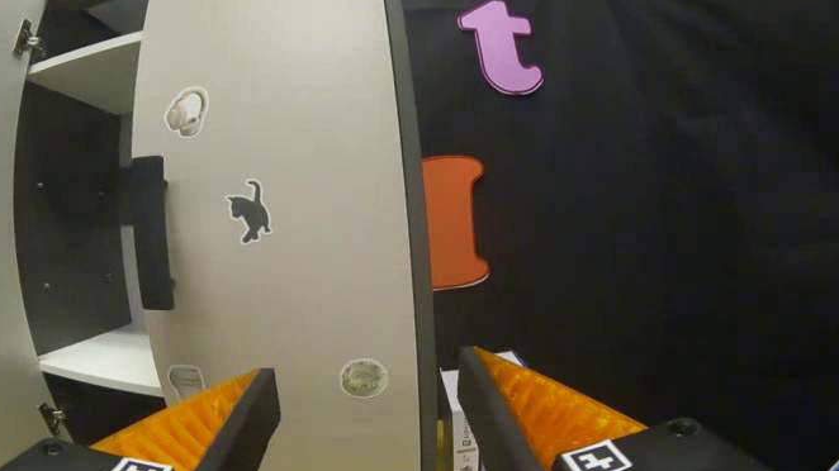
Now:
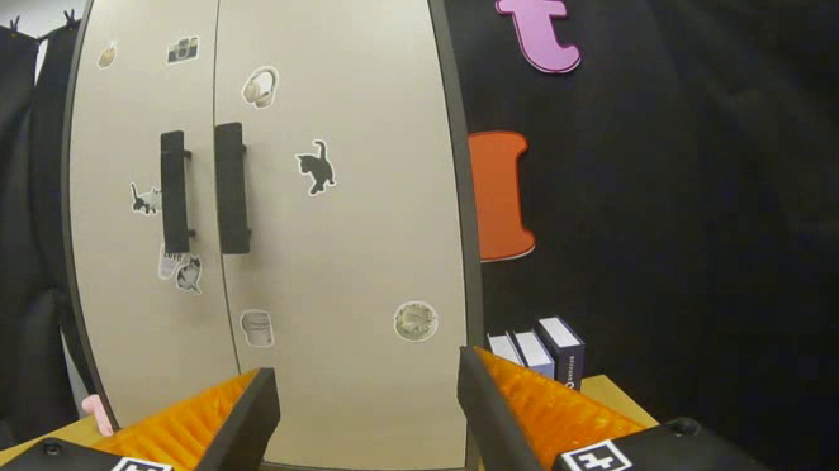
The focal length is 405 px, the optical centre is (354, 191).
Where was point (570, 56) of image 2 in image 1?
[533, 77]
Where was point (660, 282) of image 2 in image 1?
[619, 309]
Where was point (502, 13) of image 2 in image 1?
[464, 29]
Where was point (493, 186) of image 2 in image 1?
[446, 213]
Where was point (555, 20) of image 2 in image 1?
[519, 39]
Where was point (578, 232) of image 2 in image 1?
[534, 260]
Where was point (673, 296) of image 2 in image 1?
[632, 323]
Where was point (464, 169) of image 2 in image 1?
[418, 215]
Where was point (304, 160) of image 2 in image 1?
[236, 202]
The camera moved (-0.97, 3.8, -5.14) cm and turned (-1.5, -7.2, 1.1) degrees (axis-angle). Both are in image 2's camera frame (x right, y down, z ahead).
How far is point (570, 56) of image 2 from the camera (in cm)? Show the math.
Match in image 1: (533, 77)
Lens distortion: too large to triangulate
Depth by eye ~ 85.2 cm
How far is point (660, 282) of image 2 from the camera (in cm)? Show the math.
Match in image 1: (619, 309)
Lens distortion: too large to triangulate
Depth by eye ~ 76.4 cm
